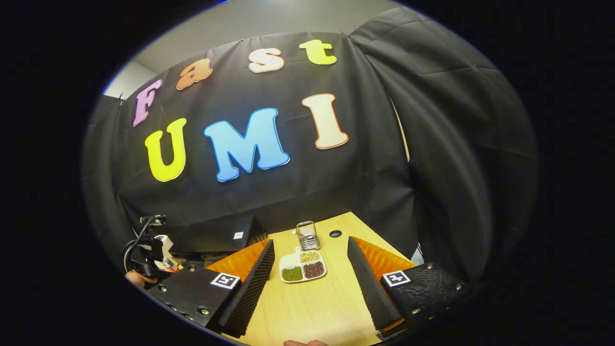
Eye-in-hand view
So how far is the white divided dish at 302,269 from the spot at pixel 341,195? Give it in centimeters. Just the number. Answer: 44.9
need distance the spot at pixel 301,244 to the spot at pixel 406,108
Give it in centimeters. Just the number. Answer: 88.4
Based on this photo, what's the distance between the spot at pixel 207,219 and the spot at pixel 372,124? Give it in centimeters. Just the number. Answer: 100.7
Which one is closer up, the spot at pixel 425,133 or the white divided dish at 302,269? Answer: white divided dish at 302,269
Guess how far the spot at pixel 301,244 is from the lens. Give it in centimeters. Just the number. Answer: 53.6
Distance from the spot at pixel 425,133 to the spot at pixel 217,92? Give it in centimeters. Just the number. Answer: 103.4
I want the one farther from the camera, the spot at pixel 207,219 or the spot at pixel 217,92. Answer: spot at pixel 207,219
